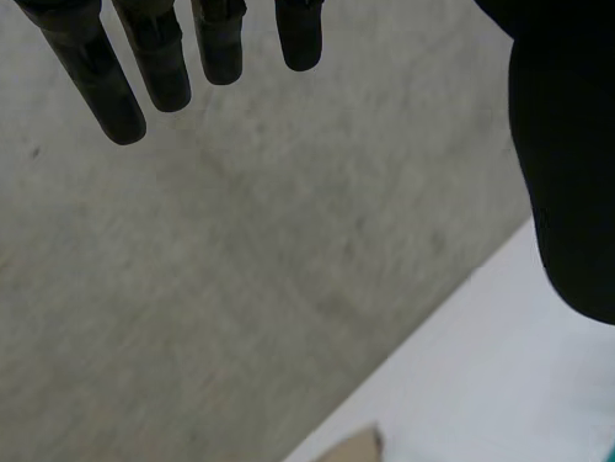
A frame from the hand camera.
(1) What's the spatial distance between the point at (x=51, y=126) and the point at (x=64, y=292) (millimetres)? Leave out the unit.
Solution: 203
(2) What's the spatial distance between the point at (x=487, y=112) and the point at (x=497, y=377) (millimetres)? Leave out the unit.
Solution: 464
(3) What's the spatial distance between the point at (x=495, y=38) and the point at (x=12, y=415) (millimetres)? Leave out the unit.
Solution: 851
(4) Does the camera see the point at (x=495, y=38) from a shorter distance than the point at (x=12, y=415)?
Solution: no
